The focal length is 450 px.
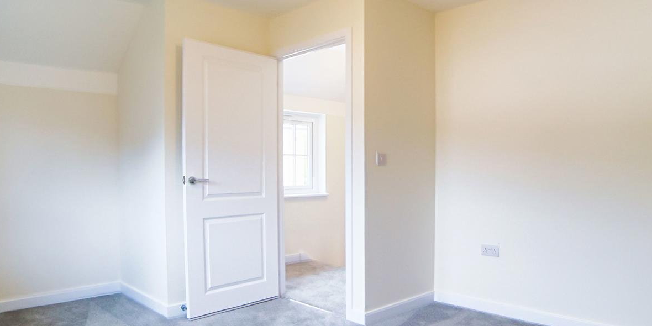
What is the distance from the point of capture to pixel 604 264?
277 centimetres

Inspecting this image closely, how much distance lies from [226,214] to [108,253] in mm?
1357

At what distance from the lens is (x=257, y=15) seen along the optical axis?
12.6 ft

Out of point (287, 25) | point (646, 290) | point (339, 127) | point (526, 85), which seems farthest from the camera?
point (339, 127)

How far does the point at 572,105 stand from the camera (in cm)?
294

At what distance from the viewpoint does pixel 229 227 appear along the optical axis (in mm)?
3471

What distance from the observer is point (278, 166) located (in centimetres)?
383

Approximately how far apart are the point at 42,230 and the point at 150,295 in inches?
41.8

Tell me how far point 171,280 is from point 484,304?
92.9 inches

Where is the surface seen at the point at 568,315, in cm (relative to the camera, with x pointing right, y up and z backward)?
(165, -103, -291)

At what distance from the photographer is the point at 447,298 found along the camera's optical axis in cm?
351

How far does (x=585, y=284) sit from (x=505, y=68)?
5.25ft

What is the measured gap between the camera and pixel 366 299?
120 inches

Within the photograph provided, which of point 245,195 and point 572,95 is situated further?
point 245,195

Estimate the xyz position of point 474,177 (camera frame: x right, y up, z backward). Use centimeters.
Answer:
(115, -11, -340)

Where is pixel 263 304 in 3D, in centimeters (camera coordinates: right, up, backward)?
(-49, -115, -357)

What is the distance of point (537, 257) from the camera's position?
3059 millimetres

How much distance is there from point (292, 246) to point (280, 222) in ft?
5.00

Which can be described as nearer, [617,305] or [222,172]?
[617,305]

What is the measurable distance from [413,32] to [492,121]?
91cm

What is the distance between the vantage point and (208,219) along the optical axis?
11.0ft

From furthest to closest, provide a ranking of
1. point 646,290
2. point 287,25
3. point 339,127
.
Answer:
1. point 339,127
2. point 287,25
3. point 646,290

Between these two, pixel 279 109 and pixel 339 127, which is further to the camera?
pixel 339 127
